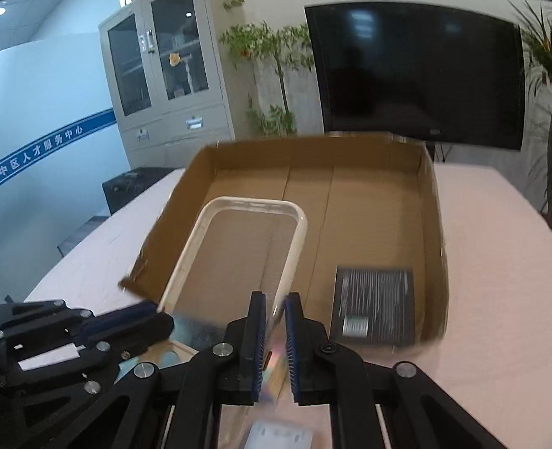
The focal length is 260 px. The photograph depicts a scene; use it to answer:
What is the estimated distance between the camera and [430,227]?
324 mm

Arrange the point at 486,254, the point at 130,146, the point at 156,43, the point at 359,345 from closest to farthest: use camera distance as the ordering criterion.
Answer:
the point at 359,345 → the point at 486,254 → the point at 156,43 → the point at 130,146

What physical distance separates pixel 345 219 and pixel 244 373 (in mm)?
357

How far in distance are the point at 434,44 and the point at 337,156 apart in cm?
96.0

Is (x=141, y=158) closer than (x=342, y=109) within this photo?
No

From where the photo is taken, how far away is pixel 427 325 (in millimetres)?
255

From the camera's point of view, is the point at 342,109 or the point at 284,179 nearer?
the point at 284,179

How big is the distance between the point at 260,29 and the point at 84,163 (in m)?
1.228

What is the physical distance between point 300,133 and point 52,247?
1.626 meters

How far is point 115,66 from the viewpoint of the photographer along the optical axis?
3.642ft

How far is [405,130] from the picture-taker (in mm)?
1060

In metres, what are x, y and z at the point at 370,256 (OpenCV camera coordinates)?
(0.138, 0.046, 0.356)

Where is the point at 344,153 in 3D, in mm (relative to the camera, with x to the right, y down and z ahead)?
(128, -132, 455)

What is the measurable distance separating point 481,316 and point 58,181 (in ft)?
5.718

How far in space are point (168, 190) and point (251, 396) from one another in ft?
3.039

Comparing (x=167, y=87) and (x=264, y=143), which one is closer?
(x=264, y=143)

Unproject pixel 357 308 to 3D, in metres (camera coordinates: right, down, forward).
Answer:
(0.094, 0.096, 0.275)

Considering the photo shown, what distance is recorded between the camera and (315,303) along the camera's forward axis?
1.090 ft

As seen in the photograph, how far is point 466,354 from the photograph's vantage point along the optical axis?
0.235 meters

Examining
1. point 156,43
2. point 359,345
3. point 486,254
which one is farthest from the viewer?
point 156,43

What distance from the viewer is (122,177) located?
124.0cm

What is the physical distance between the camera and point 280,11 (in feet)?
3.409

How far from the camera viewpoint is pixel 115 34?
3.249ft
